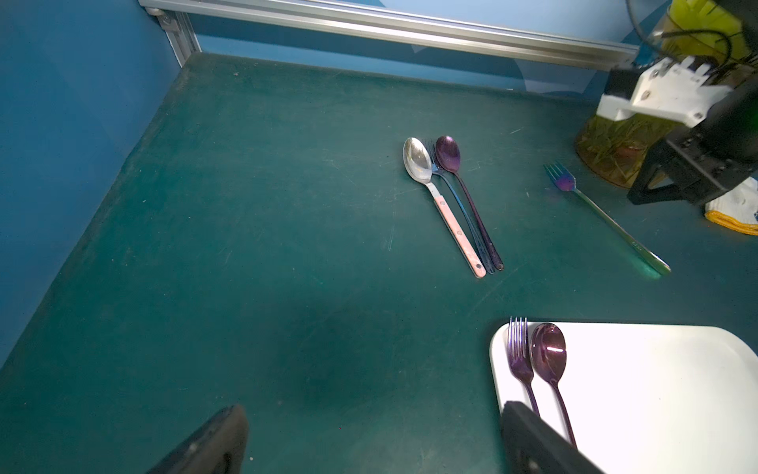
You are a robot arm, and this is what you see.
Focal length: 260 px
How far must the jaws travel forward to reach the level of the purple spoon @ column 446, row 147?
33.9 cm.
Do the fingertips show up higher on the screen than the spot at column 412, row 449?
Yes.
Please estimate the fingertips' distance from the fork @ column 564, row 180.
43.8 cm.
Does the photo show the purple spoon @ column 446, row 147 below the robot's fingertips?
No.
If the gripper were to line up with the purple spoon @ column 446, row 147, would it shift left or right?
Right.
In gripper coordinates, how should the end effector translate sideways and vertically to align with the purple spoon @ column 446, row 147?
Right by 10.3 cm, up by 4.3 cm.
